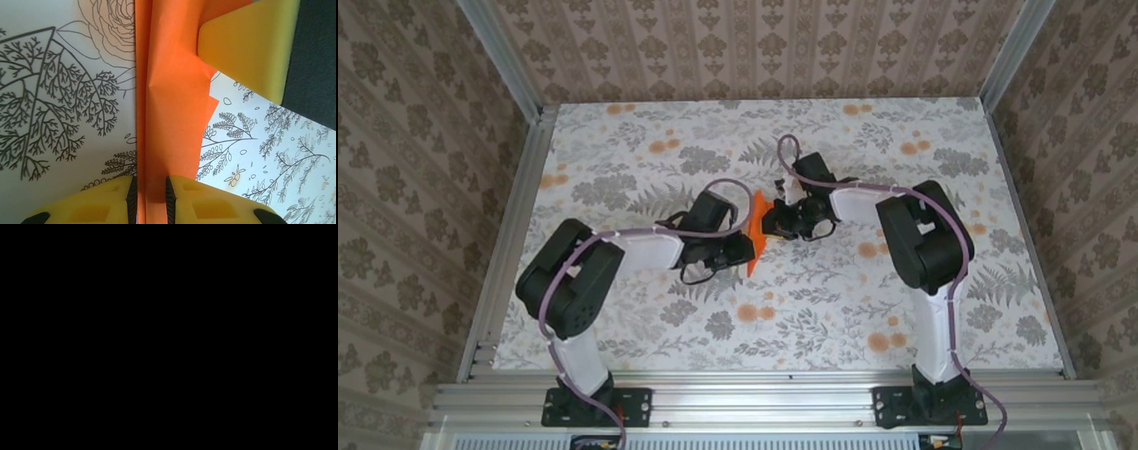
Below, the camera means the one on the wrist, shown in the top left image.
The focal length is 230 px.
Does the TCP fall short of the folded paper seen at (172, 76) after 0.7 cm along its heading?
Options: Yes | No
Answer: Yes
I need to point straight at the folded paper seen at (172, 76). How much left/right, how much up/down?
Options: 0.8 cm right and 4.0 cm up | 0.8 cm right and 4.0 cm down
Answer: 0.8 cm right and 4.0 cm up
